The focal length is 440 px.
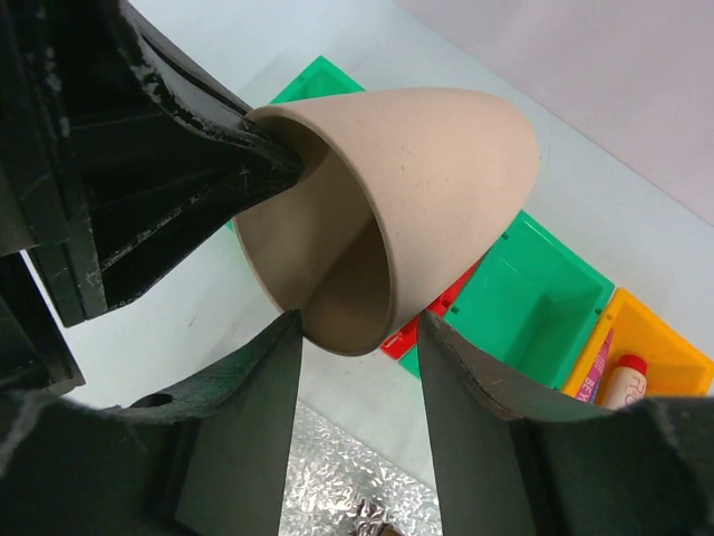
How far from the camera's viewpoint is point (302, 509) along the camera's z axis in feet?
1.257

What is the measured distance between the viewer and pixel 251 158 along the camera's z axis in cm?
11.9

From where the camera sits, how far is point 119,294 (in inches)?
4.43

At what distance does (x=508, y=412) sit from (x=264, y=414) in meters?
0.053

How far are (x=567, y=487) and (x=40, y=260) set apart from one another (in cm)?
9.8

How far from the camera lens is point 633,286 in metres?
0.508

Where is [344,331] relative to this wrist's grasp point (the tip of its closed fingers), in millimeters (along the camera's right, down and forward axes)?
(-5, 4, 4)

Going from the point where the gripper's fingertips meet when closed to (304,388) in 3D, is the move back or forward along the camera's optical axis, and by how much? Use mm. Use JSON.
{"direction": "forward", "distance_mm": 265}

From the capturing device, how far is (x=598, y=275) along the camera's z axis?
41.4 centimetres

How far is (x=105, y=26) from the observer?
0.219ft

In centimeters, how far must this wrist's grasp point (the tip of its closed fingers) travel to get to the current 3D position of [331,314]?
1.6

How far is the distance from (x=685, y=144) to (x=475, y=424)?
0.562 m

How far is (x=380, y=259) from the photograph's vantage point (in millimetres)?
178

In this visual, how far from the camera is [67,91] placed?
71 millimetres

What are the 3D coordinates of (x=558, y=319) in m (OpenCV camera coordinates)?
(0.203, 0.051, 0.449)

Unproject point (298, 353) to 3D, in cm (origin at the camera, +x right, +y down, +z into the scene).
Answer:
(-2.1, 2.7, 14.1)

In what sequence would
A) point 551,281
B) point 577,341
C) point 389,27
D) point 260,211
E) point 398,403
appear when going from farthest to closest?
point 389,27, point 551,281, point 398,403, point 577,341, point 260,211

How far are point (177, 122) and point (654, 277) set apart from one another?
0.577 m

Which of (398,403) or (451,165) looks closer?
(451,165)

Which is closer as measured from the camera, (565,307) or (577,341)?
(577,341)

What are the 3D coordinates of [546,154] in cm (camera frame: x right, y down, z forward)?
(22.8, -14.3, 53.6)

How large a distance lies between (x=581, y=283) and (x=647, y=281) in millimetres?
152

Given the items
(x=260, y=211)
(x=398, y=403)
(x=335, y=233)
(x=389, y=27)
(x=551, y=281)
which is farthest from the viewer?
(x=389, y=27)

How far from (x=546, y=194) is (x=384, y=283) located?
42.2 cm

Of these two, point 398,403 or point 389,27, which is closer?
point 398,403

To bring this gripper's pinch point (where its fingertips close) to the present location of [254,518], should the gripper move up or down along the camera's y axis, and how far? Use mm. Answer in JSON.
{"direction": "down", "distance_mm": 34}

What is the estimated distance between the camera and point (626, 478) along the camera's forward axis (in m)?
0.038
